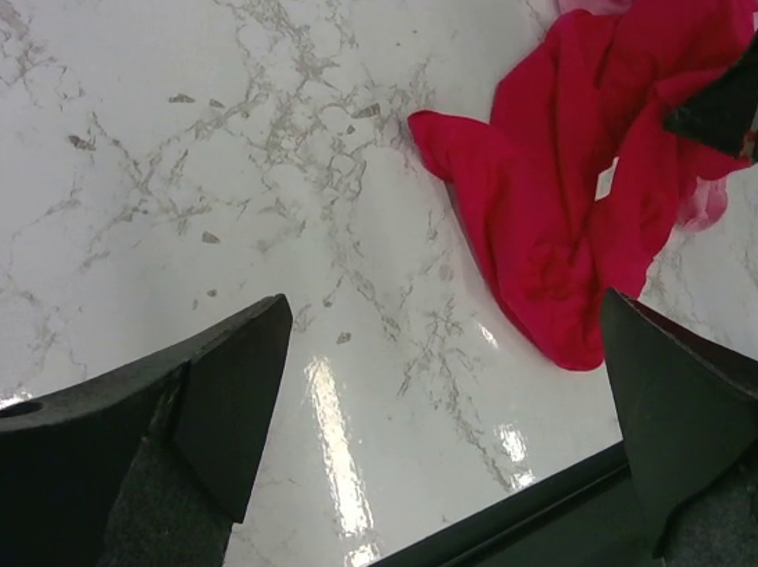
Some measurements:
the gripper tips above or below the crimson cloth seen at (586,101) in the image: below
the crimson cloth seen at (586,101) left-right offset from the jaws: 13.0 cm to the right
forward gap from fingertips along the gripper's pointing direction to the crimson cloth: 33.0 cm
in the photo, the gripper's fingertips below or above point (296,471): above
